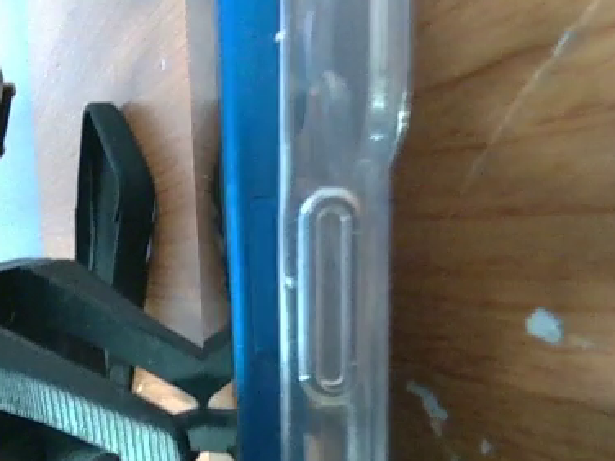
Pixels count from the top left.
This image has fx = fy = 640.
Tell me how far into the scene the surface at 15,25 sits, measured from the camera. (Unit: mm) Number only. 625
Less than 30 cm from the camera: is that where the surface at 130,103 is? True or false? True.
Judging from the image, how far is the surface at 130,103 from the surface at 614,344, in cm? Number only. 21.1
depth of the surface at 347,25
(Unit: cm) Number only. 7.4
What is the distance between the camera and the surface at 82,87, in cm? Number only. 33.0
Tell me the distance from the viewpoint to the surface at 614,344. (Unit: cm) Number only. 7.1
